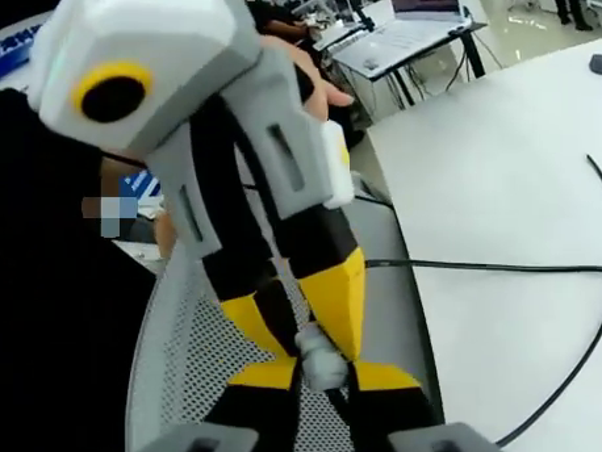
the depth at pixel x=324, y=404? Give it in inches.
7.2in.
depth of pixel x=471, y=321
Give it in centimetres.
23.3cm.
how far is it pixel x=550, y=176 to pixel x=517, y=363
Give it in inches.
9.8in.
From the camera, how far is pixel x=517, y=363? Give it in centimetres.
17.6cm.
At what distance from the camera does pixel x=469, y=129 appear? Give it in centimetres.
39.8cm.
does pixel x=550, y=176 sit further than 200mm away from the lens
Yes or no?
Yes.
